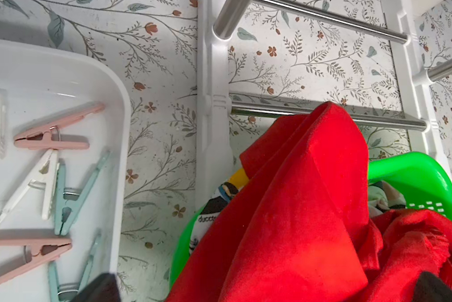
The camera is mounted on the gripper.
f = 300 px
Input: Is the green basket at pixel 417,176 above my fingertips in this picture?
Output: Yes.
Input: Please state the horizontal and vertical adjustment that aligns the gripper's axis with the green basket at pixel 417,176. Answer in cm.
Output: Right by 20.6 cm, then down by 15.9 cm.
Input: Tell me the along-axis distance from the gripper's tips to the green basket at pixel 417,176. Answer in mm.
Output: About 262 mm.
